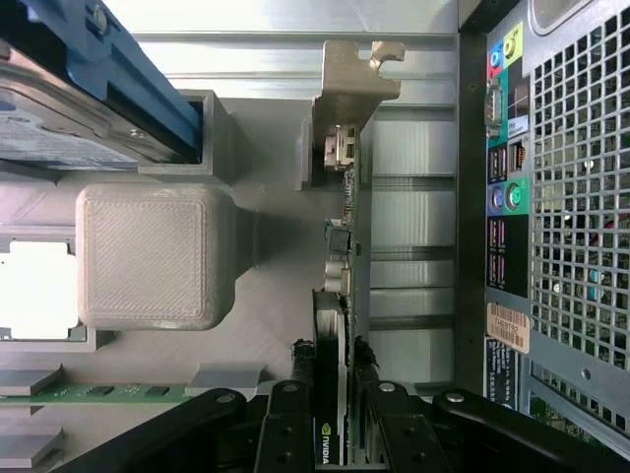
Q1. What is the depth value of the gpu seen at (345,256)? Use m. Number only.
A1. 0.152

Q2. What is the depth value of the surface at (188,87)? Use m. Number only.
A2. 0.214

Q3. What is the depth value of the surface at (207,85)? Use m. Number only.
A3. 0.215

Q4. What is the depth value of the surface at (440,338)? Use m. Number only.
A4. 0.222

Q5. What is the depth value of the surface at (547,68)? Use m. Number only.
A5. 0.155

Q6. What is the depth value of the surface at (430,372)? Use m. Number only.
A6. 0.222

